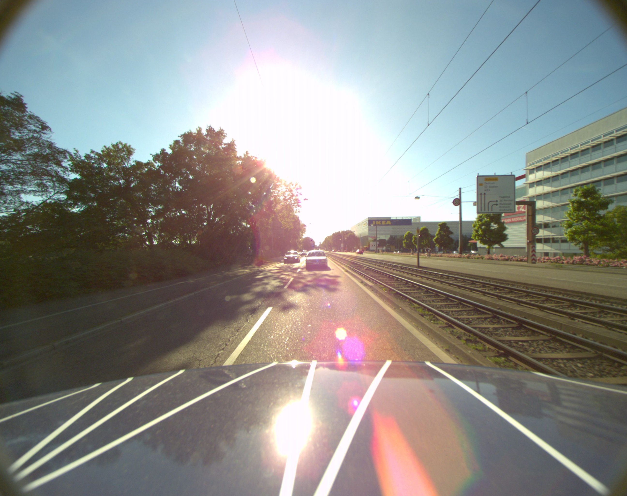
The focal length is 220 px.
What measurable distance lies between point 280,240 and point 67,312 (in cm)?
5792

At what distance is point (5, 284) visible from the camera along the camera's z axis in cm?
600

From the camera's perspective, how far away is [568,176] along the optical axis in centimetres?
4591

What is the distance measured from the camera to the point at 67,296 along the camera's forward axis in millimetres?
7206

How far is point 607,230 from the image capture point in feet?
58.9

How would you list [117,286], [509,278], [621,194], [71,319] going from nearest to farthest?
[71,319] < [117,286] < [509,278] < [621,194]

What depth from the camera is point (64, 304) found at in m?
7.09

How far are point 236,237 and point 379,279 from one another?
16.0m

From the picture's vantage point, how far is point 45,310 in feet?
20.7

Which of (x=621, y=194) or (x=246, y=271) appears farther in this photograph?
(x=621, y=194)

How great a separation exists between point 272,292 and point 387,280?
7.10 m

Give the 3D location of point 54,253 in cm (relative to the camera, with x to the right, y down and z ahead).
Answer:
(-1799, 22, 1522)

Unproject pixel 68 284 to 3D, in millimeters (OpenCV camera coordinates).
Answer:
(-8475, 1183, 7568)

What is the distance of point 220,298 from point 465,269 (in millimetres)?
17381

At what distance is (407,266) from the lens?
67.1 feet

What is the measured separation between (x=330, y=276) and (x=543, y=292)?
8768mm

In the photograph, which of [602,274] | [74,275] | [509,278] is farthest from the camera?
[602,274]

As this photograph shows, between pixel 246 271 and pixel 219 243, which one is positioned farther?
pixel 219 243

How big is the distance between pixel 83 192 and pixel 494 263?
1229 inches

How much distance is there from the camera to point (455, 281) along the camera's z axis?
11662mm

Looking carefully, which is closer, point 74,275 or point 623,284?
point 74,275

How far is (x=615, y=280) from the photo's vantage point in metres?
11.0

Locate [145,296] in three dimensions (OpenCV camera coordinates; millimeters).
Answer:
(-6306, 1700, 8215)
